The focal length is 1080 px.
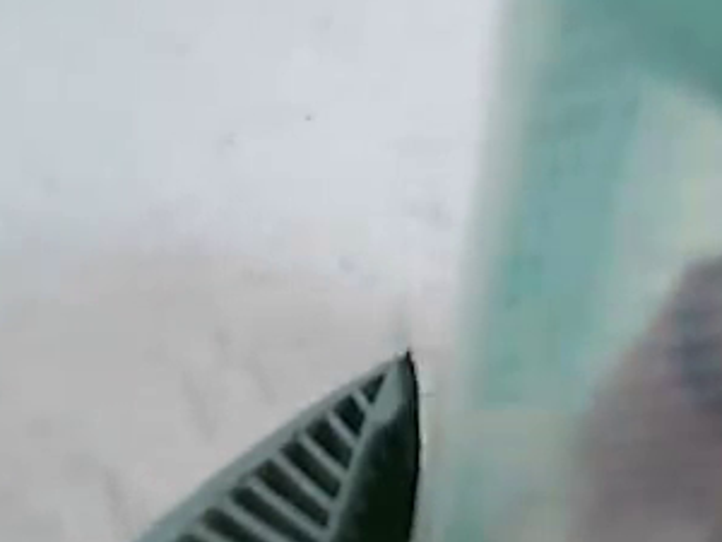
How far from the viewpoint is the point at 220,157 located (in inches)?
12.08

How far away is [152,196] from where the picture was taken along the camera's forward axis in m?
0.299

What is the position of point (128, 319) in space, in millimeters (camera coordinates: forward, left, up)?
(274, 56, -11)

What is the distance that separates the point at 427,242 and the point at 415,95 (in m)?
0.057

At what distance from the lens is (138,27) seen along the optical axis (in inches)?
13.52

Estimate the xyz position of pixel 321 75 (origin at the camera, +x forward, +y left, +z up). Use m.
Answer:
(0.327, 0.012, 0.059)

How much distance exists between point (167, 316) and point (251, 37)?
0.106 m

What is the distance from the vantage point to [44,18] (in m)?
0.347

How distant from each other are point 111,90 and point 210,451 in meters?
0.126

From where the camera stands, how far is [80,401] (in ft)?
0.855

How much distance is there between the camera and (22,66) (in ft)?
1.094

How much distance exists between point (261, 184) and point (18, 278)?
0.213 feet

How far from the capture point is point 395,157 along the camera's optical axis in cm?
30.5

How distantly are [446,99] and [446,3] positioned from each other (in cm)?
4.6

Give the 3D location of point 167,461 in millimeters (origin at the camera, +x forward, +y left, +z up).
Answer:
(250, 42, -41)

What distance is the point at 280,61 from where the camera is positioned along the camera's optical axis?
1.090ft

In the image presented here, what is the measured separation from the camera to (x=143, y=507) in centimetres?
24.4
